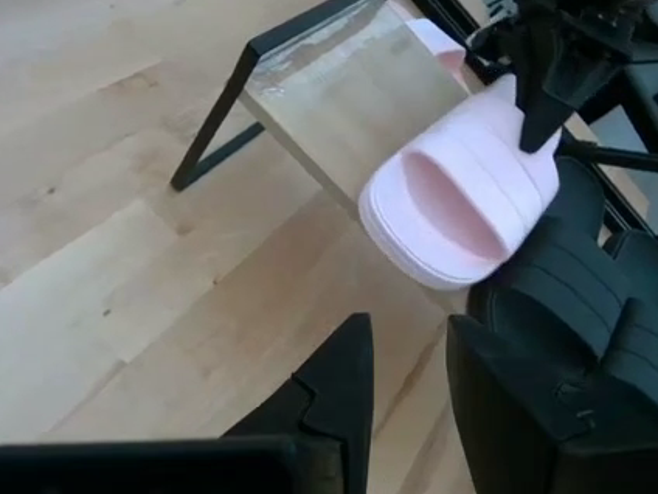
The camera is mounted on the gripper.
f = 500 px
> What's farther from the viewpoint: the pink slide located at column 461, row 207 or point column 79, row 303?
It's point column 79, row 303.
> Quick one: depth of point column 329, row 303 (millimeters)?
471 mm from the camera.
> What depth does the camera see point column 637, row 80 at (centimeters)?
Point column 637, row 80 sits about 91.9 cm away.
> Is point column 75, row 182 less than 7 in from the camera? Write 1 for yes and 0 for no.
0
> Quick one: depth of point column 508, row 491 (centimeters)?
I'd estimate 7.3 cm.
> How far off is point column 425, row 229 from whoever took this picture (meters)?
I'd estimate 0.316 m.
